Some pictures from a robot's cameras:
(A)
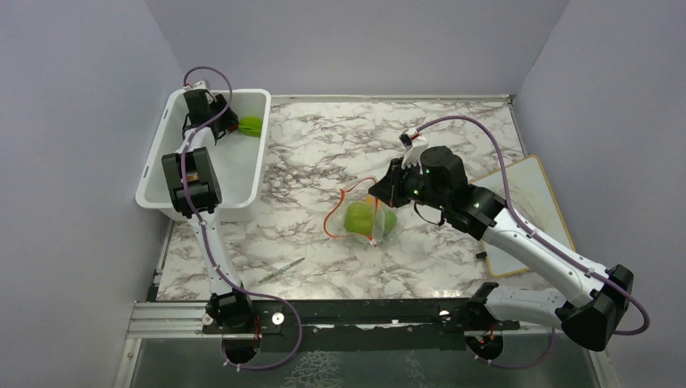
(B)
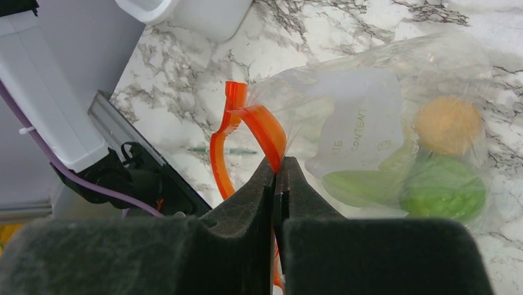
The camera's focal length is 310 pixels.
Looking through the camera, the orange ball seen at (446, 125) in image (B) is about 29.5 centimetres away.
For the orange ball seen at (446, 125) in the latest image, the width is 6.4 centimetres.
